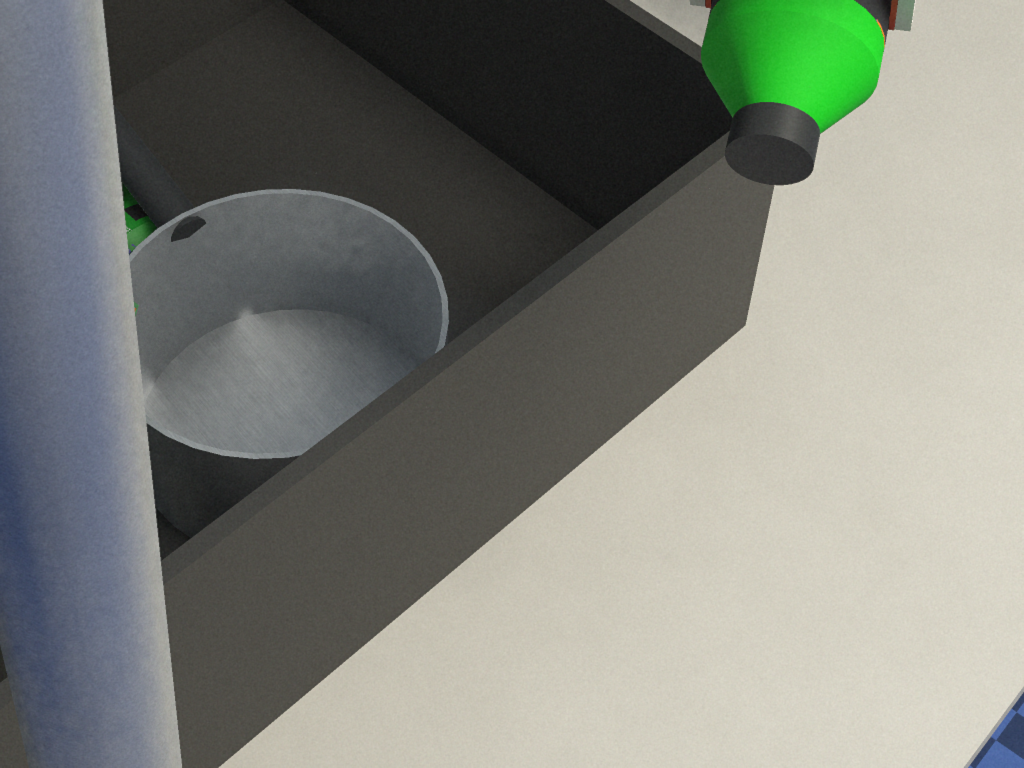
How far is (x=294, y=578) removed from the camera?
74.2 centimetres

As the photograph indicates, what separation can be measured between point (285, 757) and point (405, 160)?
1.281 feet

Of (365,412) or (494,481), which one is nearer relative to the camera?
(365,412)

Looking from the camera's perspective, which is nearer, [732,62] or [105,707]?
[105,707]

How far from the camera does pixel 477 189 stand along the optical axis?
1.023 m

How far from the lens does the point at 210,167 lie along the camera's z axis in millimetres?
1029

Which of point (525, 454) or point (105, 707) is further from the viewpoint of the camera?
point (525, 454)

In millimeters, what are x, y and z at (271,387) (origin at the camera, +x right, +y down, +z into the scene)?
(-130, 2, 922)

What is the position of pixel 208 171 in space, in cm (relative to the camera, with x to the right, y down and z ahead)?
(-18.2, -12.8, 102.7)

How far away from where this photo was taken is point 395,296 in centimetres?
91.5

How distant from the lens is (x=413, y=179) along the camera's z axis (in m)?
1.027

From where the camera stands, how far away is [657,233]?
0.806 metres

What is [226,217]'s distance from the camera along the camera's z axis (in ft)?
2.916

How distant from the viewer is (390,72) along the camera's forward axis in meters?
1.075

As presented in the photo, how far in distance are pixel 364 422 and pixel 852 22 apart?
0.869 feet

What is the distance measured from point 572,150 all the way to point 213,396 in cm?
24.7

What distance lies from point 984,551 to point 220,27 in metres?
0.575
